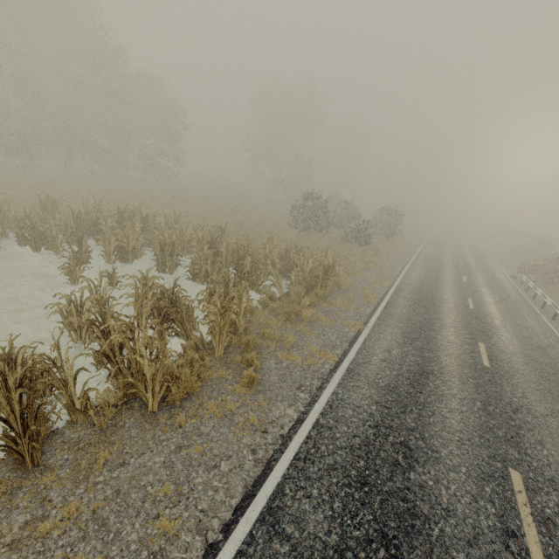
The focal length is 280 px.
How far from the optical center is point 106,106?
28156 millimetres

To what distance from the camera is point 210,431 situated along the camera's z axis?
5164mm

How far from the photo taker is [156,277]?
29.9 ft

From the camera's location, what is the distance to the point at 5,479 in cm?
391

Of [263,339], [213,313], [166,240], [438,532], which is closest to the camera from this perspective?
[438,532]

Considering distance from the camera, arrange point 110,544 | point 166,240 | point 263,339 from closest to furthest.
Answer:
point 110,544, point 263,339, point 166,240

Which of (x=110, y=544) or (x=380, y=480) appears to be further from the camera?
(x=380, y=480)

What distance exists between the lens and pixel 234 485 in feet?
14.3

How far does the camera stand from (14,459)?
13.8ft

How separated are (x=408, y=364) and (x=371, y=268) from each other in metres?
10.7

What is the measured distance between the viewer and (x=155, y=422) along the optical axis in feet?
16.8

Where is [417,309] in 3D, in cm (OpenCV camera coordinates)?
(602, 132, 1223)

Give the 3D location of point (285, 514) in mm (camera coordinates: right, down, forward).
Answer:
(80, 3336, 3961)

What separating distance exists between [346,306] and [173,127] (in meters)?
33.1

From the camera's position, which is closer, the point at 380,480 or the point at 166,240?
the point at 380,480

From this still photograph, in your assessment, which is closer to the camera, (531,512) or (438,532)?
(438,532)

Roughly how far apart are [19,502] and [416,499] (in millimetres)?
5670

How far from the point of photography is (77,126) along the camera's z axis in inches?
1016

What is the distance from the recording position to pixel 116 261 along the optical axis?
1261 centimetres

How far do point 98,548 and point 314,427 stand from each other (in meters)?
3.57

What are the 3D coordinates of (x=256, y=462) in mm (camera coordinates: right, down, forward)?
(-393, 3110, 4750)

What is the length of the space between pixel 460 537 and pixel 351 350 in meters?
4.60
